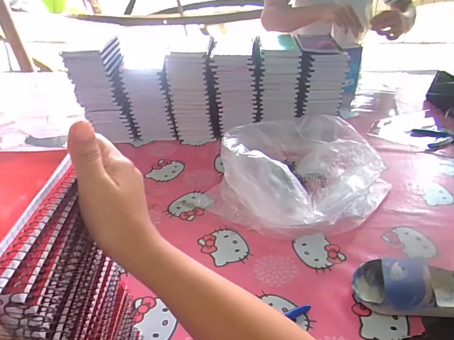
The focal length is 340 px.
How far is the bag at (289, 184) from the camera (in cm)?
63.9
